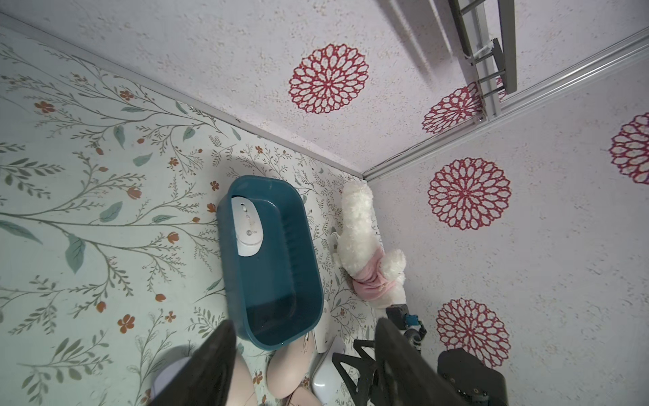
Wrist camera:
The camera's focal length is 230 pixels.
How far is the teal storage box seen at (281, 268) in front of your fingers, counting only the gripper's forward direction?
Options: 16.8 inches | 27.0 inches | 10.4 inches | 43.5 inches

10.4 inches

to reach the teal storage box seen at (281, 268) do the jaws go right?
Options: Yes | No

No

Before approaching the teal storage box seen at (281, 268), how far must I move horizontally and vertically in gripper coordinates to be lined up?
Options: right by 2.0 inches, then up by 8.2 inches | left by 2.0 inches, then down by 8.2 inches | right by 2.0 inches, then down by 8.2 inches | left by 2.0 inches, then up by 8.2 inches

left by 2.0 inches, then down by 8.2 inches

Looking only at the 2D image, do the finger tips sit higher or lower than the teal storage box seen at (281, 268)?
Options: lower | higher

lower

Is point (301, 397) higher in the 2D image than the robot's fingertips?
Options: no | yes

no

